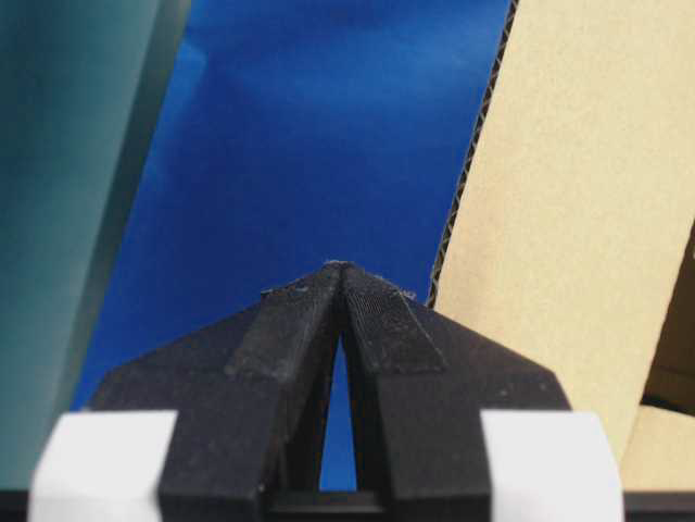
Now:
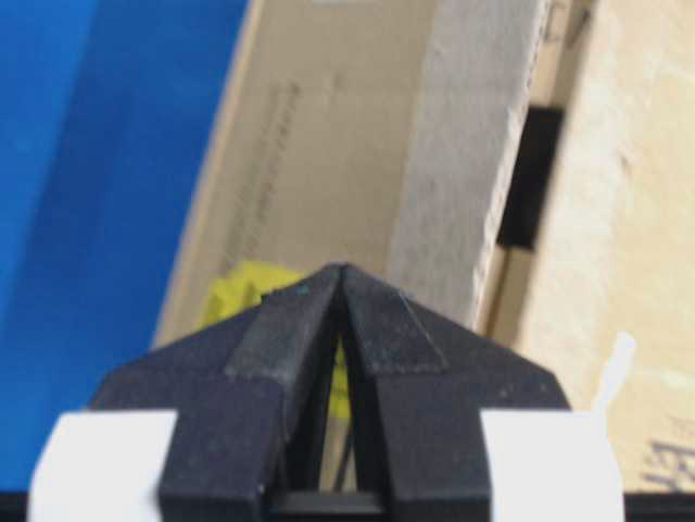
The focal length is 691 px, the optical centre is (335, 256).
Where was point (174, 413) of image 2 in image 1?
on the gripper
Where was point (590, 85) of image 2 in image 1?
out of view
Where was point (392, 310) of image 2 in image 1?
on the gripper
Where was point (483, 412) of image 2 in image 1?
on the gripper
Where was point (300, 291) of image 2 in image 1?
on the gripper
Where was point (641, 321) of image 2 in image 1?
out of view
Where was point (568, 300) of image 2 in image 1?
out of view
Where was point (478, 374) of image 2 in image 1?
on the gripper
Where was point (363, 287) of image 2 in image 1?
on the gripper
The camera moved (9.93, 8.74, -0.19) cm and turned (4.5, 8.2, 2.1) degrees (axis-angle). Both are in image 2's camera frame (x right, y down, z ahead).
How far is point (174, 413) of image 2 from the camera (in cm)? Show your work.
Same point in image 1: it moves with the camera, so can't triangulate
Estimated depth ≈ 7.3 cm
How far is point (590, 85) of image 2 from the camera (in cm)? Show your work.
Same point in image 1: out of view, so can't triangulate
Estimated depth ≈ 24.7 cm
